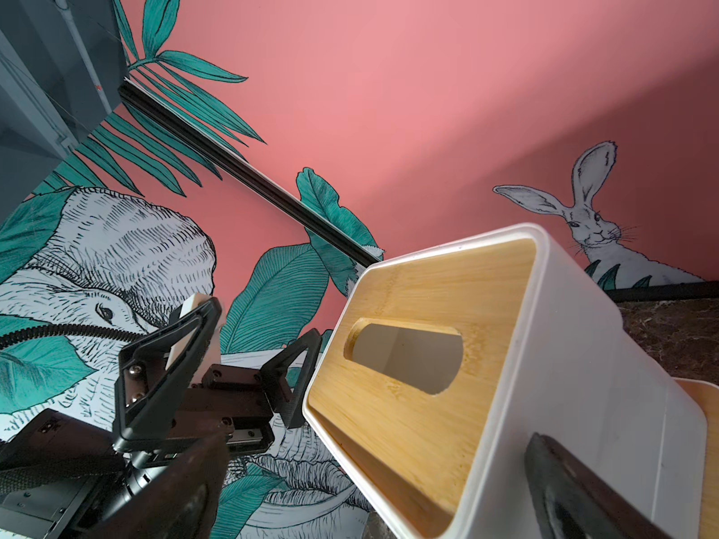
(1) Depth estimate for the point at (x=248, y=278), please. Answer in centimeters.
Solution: 75.1
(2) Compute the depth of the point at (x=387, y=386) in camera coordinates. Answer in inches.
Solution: 6.1
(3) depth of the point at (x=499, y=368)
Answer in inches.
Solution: 4.1
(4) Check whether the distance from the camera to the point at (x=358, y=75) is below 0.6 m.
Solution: Yep
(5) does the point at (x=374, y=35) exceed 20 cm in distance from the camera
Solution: Yep
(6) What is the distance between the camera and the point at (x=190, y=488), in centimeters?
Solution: 7.7
